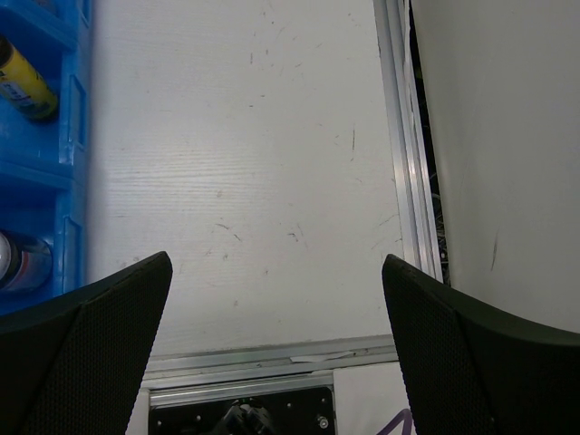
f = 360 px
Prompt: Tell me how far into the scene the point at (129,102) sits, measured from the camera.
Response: 425 millimetres.

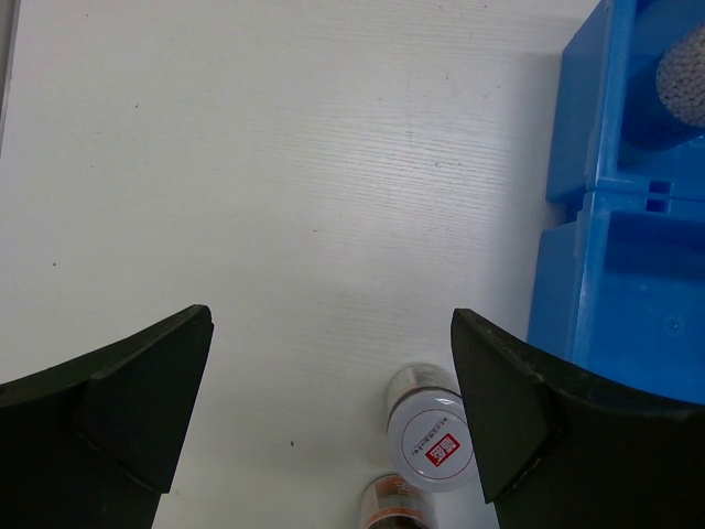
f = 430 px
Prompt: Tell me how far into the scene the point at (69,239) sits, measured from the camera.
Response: 394 millimetres.

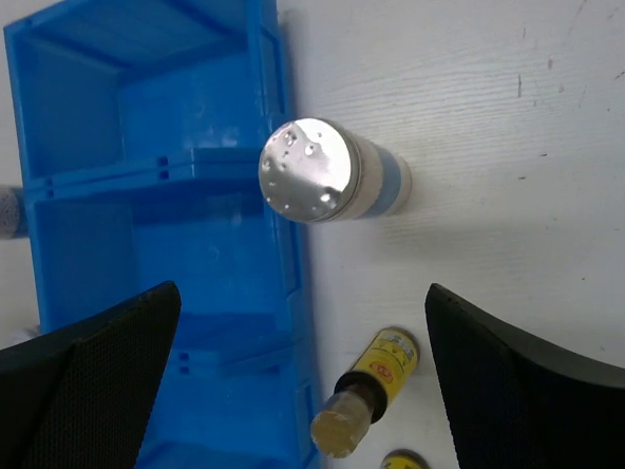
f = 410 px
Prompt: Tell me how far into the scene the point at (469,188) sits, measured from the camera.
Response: 330 millimetres.

